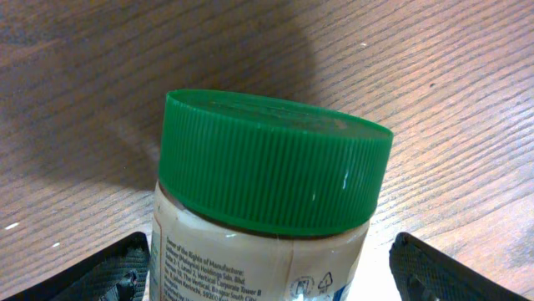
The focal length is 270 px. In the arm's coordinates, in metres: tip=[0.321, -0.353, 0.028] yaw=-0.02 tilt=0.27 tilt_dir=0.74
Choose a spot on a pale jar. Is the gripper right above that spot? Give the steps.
Pale jar: at (249, 259)
Where the gripper would land: (252, 204)
Error right in the picture ≈ -0.009 m
Error up in the picture ≈ 0.018 m (measured in the arm's xy plane; from this camera angle, the point appears below the landing spot)
Picture right, in the arm's axes = (cos(yaw), sin(yaw)) = (cos(-0.02), sin(-0.02)) = (1.000, -0.020)
Picture up, in the arm's axes = (-sin(yaw), cos(yaw)) = (0.020, 1.000)
Move = error right × picture right + error up × picture up = -0.009 × (1.000, -0.020) + 0.018 × (0.020, 1.000) = (-0.009, 0.018) m
New position = tip + move = (0.321, -0.353) + (-0.009, 0.018) = (0.312, -0.335) m
Length of the move = √((-0.009)² + 0.018²) = 0.02012 m
Lined up (within 0.02 m)? 0.02012 ≥ 0.02, so no
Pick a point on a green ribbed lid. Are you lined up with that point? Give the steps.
Green ribbed lid: at (275, 163)
Where the gripper would land: (252, 204)
Error right in the picture ≈ -0.004 m
Error up in the picture ≈ 0.040 m
Picture right, in the arm's axes = (cos(yaw), sin(yaw)) = (cos(-0.02), sin(-0.02)) = (1.000, -0.020)
Picture up, in the arm's axes = (-sin(yaw), cos(yaw)) = (0.020, 1.000)
Move = error right × picture right + error up × picture up = -0.004 × (1.000, -0.020) + 0.040 × (0.020, 1.000) = (-0.003, 0.040) m
New position = tip + move = (0.321, -0.353) + (-0.003, 0.040) = (0.318, -0.313) m
Length of the move = √((-0.003)² + 0.040²) = 0.040 m
Lined up (within 0.02 m)? 0.040 ≥ 0.02, so no
